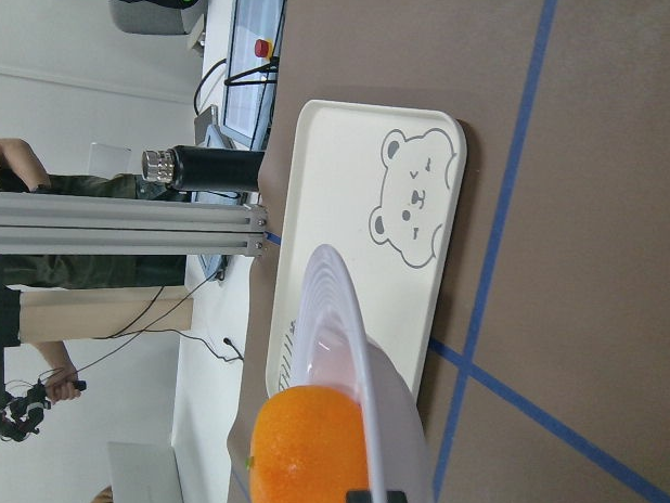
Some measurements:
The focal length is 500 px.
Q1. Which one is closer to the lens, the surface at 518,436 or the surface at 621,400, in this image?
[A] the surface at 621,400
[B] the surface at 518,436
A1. A

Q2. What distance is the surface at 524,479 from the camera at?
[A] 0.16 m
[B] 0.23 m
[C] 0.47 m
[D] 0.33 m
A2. D

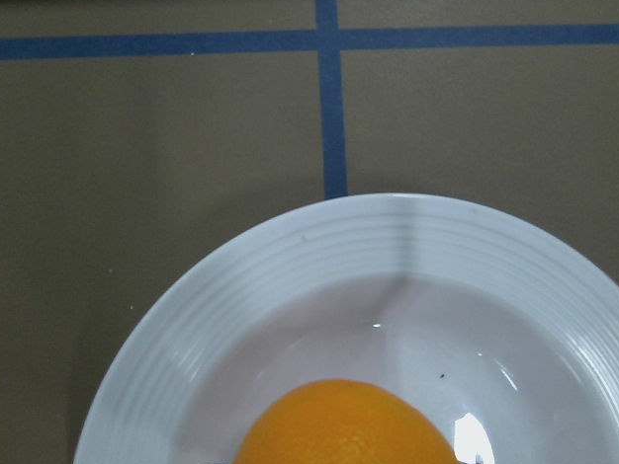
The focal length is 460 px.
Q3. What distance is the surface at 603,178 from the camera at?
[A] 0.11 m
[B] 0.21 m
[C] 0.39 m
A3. B

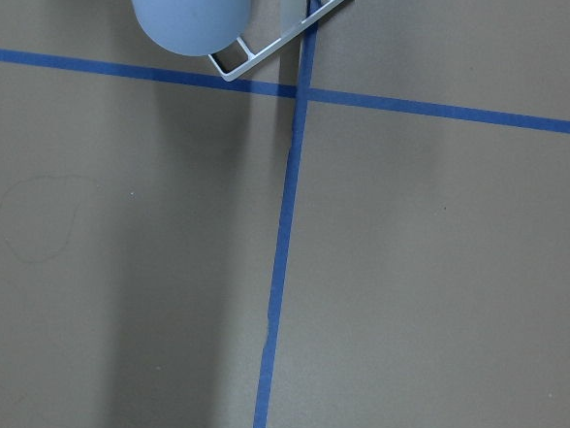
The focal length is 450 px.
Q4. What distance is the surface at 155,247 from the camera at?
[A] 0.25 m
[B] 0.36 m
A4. B

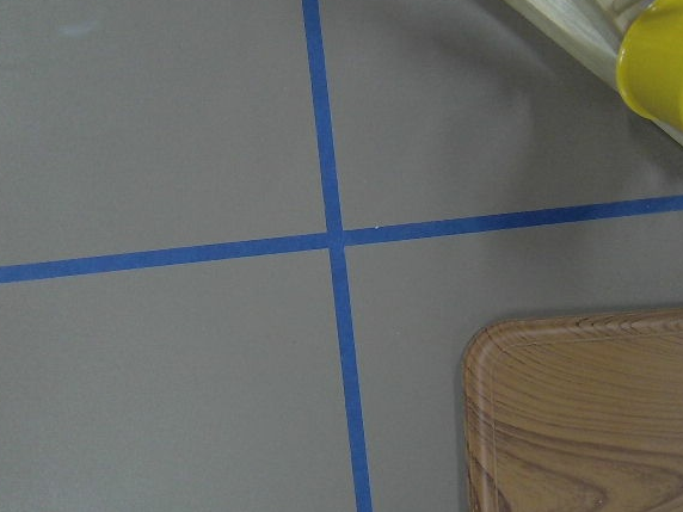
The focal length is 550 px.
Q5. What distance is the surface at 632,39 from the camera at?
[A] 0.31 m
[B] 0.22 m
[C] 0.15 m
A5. A

